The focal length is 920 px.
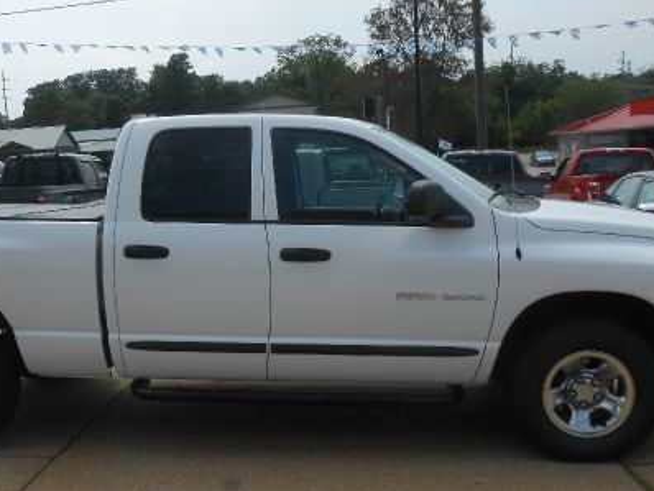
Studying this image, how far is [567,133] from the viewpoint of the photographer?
65.0 metres

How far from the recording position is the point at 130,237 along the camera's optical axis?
496 cm

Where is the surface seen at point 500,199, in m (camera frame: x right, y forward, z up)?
(0.99, 5.43, 0.26)

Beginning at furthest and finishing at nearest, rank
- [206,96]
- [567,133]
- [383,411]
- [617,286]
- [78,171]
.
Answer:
1. [206,96]
2. [567,133]
3. [78,171]
4. [383,411]
5. [617,286]

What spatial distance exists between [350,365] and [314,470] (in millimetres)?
603

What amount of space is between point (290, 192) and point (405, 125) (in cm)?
6067

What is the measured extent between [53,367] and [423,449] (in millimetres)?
2171

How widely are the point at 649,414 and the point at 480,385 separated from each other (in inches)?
34.5

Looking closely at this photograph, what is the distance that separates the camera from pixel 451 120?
215 ft

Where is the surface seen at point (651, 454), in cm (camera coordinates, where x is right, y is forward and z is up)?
(180, 523, -116)

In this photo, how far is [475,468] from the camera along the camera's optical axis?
4953 mm

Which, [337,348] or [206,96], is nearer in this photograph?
[337,348]

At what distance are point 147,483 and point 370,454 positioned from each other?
50.5 inches

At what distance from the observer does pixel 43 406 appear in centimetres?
623

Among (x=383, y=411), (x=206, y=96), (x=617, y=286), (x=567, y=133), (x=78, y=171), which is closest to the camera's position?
(x=617, y=286)

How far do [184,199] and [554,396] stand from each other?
2.26 m

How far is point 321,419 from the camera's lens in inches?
231

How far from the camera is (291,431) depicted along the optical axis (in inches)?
221

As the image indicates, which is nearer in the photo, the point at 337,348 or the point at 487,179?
the point at 337,348

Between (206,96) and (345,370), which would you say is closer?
(345,370)

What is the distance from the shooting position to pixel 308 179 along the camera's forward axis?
5.08 meters

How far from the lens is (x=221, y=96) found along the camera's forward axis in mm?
79111

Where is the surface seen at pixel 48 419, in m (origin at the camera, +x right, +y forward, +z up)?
(-1.84, 5.91, -1.15)
